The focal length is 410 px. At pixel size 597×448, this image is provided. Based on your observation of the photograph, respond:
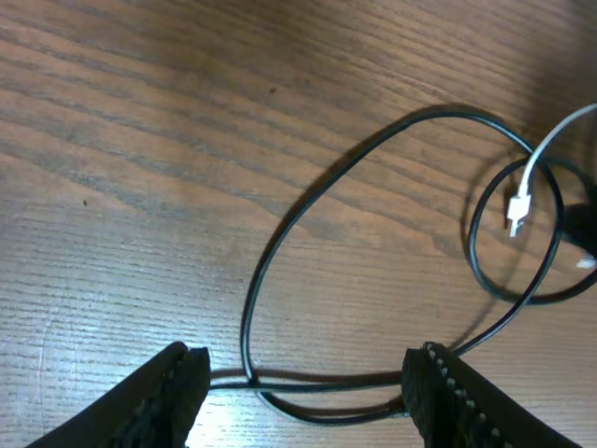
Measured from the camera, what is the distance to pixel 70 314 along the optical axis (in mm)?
191

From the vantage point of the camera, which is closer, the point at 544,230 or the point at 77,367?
the point at 77,367

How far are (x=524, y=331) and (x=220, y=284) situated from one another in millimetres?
210

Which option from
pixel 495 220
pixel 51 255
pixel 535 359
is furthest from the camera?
pixel 535 359

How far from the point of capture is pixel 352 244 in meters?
0.23

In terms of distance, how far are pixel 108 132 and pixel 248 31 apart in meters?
0.08

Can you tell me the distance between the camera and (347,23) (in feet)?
0.69

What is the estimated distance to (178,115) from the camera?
19.3 centimetres

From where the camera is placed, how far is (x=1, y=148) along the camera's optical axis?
175 millimetres

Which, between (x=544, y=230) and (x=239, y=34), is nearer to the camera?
(x=239, y=34)

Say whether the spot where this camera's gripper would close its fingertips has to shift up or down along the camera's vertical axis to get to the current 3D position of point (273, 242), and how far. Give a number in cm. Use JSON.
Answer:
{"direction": "up", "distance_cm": 2.4}

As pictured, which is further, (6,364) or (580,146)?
(580,146)

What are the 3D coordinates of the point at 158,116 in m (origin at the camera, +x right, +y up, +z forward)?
(-0.066, 0.051, 0.191)

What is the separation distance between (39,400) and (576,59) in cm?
36.4

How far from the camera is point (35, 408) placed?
7.59 inches

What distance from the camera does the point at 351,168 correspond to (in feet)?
0.73

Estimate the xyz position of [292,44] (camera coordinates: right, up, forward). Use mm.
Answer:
(-3, 91, 204)

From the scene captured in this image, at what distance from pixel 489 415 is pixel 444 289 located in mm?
197

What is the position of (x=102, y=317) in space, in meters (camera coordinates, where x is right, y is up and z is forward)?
(-0.094, -0.045, 0.196)

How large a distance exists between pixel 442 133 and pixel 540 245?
0.357ft

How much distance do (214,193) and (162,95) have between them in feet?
0.17

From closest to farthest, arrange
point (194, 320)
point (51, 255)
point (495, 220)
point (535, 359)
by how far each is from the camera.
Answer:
point (51, 255) < point (194, 320) < point (495, 220) < point (535, 359)

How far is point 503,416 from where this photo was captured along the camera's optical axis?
61mm

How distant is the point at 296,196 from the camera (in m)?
0.21

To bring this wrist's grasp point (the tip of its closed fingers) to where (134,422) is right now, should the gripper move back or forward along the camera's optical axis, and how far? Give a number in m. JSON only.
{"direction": "back", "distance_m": 0.028}

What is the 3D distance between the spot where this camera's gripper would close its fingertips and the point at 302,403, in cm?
15.4

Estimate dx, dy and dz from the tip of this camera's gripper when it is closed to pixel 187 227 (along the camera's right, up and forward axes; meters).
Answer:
(-0.056, 0.032, 0.106)
